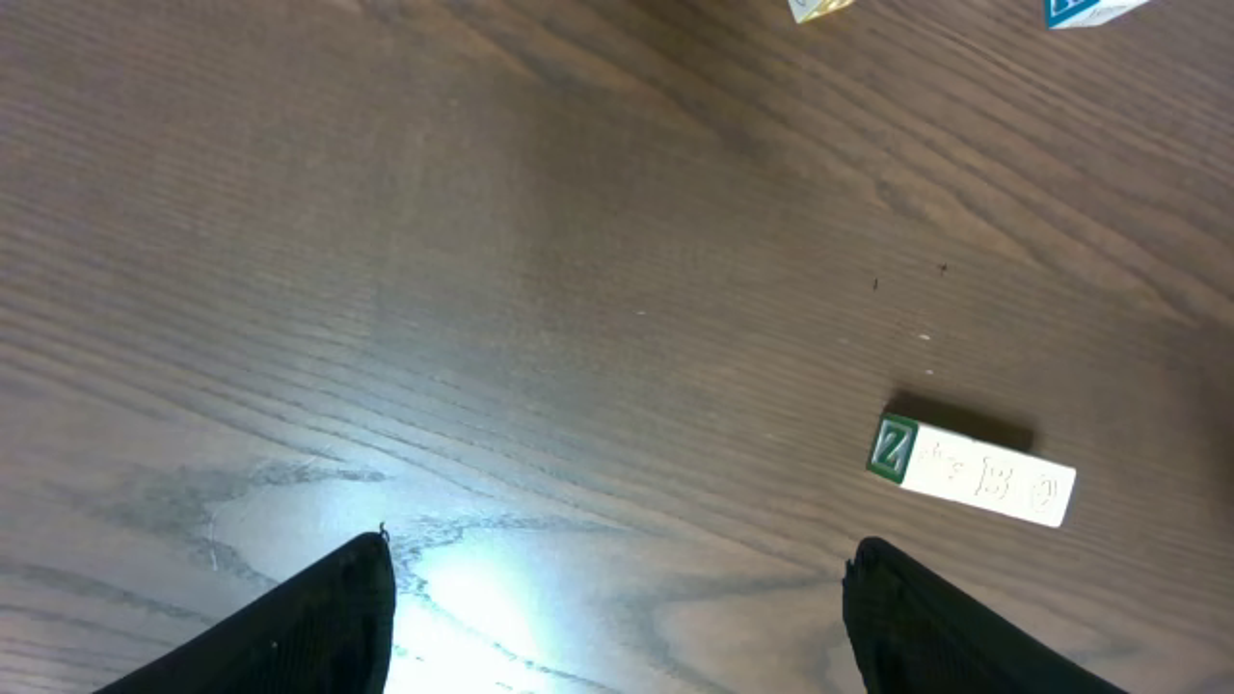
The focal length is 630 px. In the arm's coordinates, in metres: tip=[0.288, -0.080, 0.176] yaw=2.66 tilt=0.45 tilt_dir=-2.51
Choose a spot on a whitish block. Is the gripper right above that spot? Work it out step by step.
Whitish block: pixel (939, 463)
Where the gripper would land: (530, 402)
Gap right in the image: about 0.180 m
Gap up in the image: about -0.025 m
Image right, in the arm's axes = (cos(yaw), sin(yaw)) = (cos(2.66), sin(2.66)) = (-0.886, 0.463)
Image up, in the arm's axes = (-sin(yaw), cos(yaw)) = (-0.463, -0.886)
Move = gap right * image right + gap up * image up = 0.180 * (-0.886, 0.463) + (-0.025) * (-0.463, -0.886) = (-0.148, 0.105) m
Target = tip + move = (0.288, -0.080) + (-0.148, 0.105) = (0.140, 0.025) m
Length of the move = sqrt((-0.148)^2 + 0.105^2) = 0.181 m
Lined up (within 0.02 m)? 0.181 >= 0.02, so no
